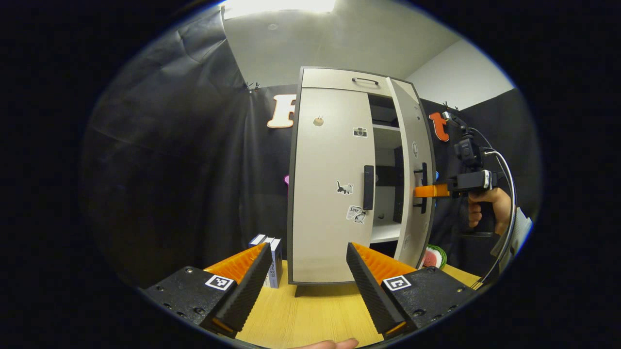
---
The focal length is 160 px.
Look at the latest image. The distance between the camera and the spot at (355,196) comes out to 44.8 cm.
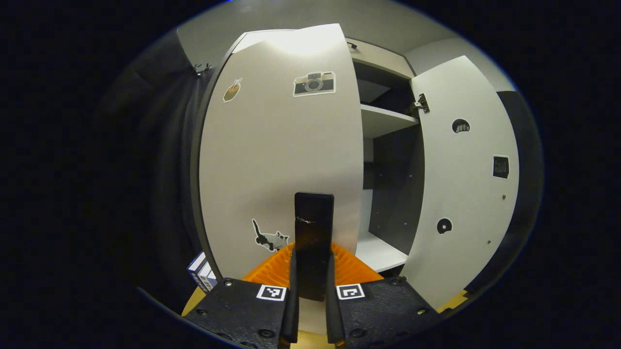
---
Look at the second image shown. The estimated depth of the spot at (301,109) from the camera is 13.6 cm.
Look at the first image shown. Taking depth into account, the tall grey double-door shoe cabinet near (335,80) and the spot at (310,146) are 33.8 cm apart.
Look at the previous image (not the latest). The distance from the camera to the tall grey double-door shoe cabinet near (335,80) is 49.0 cm.
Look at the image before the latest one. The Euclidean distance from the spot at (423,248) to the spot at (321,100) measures 73.2 cm.
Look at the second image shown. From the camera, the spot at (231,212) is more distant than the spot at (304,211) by 3.8 cm.
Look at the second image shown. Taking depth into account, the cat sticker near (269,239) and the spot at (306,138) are 11.7 cm apart.
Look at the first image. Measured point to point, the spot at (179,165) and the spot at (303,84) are 57.7 cm apart.
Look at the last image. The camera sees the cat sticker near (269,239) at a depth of 14.2 cm.
